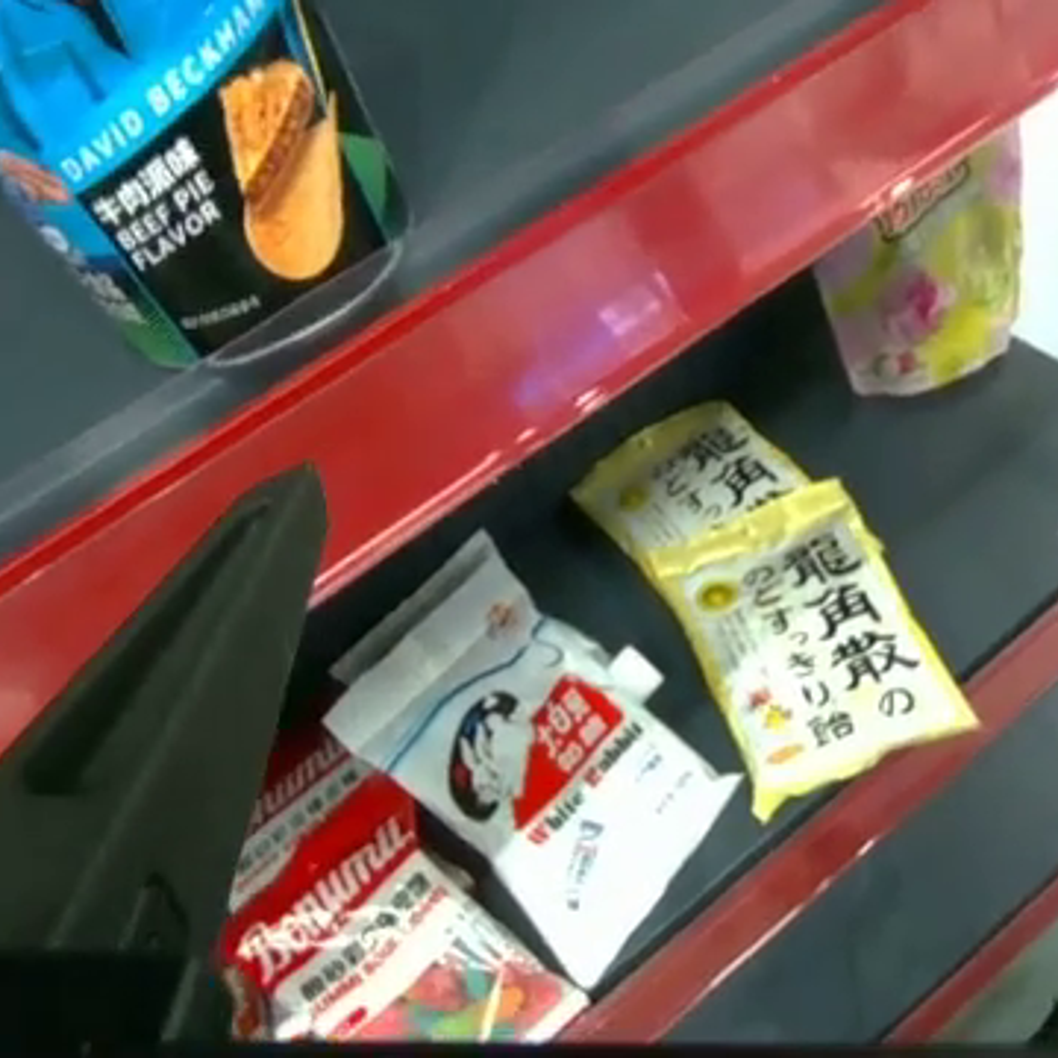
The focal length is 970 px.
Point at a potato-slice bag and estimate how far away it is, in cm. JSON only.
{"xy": [839, 692], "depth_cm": 55.5}
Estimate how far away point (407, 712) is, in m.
0.579
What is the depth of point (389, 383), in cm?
19.9
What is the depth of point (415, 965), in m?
0.514
